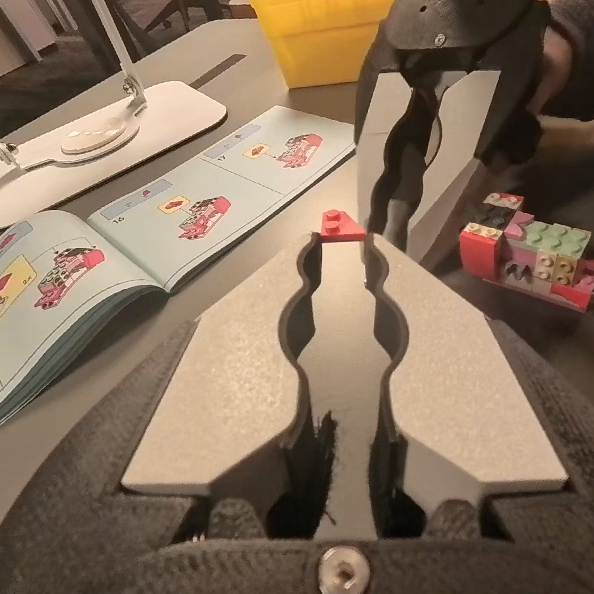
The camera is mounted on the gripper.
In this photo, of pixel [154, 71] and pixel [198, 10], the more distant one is pixel [198, 10].
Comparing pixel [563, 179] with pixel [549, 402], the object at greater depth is pixel [563, 179].
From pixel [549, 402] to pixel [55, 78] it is 3820 mm.
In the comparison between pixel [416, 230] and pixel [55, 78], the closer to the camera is pixel [416, 230].
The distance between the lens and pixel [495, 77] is 182 mm.
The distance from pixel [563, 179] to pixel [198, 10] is 3785 mm.
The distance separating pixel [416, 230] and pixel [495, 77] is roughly 77 mm.
